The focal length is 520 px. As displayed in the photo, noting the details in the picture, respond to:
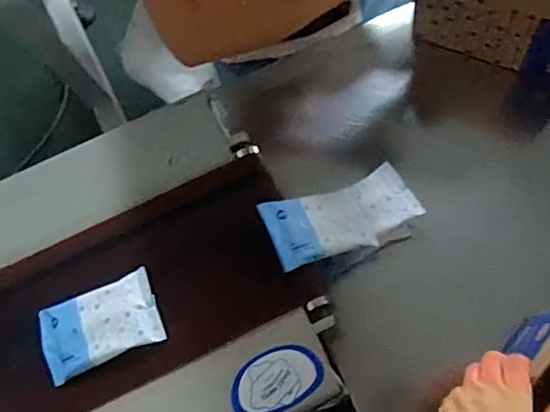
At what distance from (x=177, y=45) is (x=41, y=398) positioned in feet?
1.404

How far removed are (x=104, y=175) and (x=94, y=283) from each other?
0.493 ft

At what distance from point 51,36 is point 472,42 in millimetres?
1215

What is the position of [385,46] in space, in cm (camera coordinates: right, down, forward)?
(17.1, -24.3, 78.6)

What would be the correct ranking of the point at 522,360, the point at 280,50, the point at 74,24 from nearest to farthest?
the point at 522,360 < the point at 280,50 < the point at 74,24

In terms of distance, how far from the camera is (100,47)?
1.599m

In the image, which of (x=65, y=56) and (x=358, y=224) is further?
(x=65, y=56)

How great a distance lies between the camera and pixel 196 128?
2.201 feet

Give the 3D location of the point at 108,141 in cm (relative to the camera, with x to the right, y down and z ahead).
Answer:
(-21.0, -8.3, 71.2)

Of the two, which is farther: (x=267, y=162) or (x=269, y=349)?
(x=267, y=162)

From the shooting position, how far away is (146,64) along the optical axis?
3.429 feet

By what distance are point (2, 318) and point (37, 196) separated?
0.554 feet

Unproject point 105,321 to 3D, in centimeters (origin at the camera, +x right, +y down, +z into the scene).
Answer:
(-18.3, 12.9, 60.4)

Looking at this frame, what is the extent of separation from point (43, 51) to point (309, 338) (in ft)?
4.297

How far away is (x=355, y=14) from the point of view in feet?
2.829

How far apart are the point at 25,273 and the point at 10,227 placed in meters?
0.110

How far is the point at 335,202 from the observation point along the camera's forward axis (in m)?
0.642

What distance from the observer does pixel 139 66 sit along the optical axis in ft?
3.450

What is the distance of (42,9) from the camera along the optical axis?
4.721 feet

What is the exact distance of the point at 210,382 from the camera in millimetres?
581

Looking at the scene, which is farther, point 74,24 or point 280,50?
point 74,24

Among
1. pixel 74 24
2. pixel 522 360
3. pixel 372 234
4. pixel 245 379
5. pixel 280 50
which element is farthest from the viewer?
pixel 74 24

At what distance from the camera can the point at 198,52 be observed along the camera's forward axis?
64.4 centimetres
